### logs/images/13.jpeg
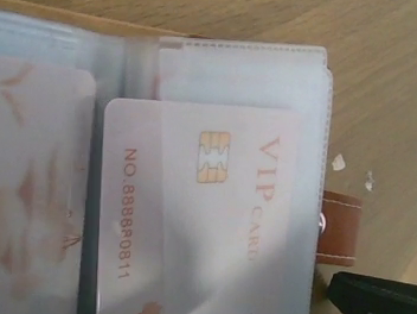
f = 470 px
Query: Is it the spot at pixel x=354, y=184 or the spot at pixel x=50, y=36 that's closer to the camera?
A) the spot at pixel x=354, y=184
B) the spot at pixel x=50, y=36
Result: B)
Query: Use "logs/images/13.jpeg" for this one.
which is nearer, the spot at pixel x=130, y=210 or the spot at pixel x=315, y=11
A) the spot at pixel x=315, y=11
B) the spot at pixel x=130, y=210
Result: B)
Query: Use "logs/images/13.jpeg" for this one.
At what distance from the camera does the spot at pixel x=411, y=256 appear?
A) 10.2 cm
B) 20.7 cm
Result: B)
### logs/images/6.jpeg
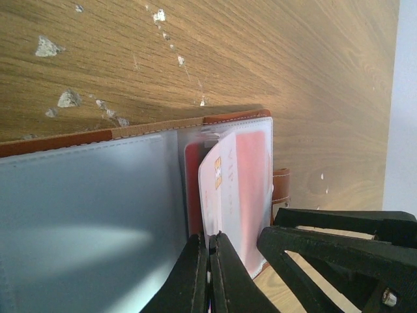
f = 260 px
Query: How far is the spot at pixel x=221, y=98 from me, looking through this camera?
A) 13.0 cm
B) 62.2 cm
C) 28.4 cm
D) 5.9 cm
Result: A)
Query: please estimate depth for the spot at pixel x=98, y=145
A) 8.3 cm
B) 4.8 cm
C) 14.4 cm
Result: A)
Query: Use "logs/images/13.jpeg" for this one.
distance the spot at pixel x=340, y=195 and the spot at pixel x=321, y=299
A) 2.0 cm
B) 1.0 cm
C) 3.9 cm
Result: C)
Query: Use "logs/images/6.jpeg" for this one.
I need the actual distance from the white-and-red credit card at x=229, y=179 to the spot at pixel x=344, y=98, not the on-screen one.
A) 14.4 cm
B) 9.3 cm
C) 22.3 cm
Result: C)
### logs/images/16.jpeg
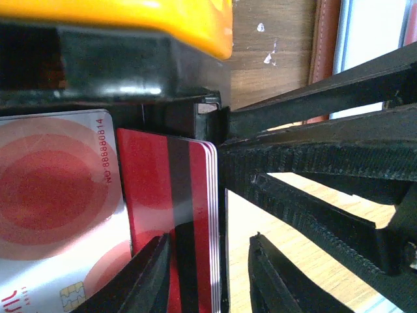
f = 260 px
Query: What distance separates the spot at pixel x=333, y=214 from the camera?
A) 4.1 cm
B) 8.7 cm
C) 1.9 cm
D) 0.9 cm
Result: B)
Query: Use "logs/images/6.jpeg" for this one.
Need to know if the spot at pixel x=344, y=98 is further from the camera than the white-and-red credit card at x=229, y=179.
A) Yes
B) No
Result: A)
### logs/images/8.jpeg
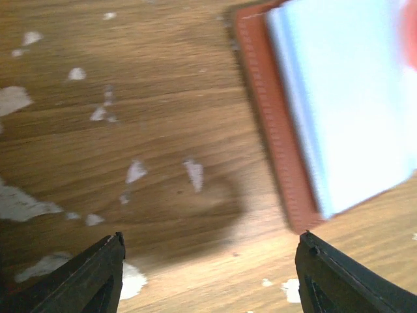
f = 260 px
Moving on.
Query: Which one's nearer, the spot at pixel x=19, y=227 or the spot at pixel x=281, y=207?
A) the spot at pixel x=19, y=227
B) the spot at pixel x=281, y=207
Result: A)
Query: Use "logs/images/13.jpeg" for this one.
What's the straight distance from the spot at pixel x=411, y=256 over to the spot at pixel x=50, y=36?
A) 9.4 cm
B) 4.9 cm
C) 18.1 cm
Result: C)
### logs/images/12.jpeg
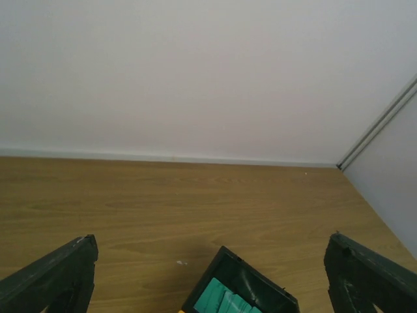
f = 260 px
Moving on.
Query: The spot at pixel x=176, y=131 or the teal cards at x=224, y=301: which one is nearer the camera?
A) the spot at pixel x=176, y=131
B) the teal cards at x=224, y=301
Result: B)
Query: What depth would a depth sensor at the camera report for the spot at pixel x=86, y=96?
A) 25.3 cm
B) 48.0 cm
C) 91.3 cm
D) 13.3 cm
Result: B)
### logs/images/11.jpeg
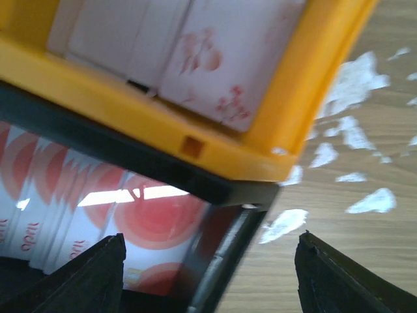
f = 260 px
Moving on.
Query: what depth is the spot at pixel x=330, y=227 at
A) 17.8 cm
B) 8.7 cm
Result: A)
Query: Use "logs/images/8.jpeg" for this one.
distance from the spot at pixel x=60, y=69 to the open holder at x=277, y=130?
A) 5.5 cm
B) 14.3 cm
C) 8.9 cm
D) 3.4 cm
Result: C)
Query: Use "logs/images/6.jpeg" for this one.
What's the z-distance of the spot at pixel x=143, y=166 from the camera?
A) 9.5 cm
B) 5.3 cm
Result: A)
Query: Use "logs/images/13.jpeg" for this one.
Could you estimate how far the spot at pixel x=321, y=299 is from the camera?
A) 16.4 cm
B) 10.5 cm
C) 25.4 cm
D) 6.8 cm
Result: A)
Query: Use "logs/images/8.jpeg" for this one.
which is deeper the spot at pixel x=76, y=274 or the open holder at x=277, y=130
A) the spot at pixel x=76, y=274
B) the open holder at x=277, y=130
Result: B)
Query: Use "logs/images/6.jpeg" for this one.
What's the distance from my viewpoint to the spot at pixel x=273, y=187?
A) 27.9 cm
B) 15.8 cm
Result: B)
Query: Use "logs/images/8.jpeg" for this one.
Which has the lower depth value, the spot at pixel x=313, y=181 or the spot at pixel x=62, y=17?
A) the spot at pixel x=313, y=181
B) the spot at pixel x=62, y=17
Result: B)
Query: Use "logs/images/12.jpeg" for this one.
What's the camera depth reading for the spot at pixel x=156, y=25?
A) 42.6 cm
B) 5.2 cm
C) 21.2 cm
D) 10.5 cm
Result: A)
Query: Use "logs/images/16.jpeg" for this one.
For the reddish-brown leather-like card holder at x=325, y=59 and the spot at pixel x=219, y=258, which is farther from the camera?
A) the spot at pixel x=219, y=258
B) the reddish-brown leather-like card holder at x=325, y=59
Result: B)
